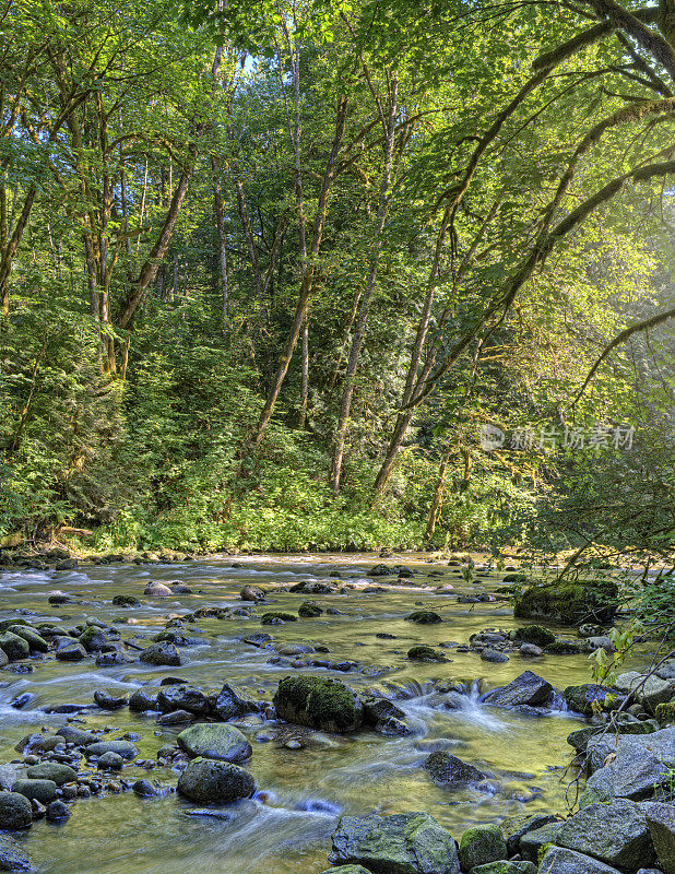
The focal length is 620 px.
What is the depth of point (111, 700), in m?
5.039
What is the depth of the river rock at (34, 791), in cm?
343.8
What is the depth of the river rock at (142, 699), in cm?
500.8
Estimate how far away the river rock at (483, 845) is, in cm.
293.6
